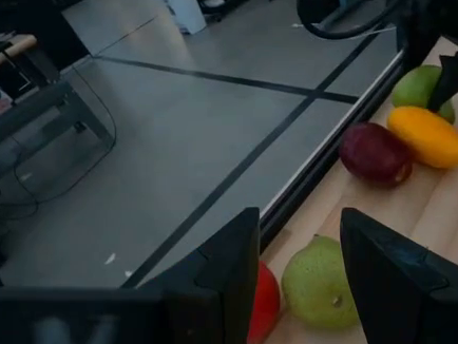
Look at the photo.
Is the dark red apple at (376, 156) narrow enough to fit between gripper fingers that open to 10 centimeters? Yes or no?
Yes

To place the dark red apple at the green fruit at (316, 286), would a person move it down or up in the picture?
down

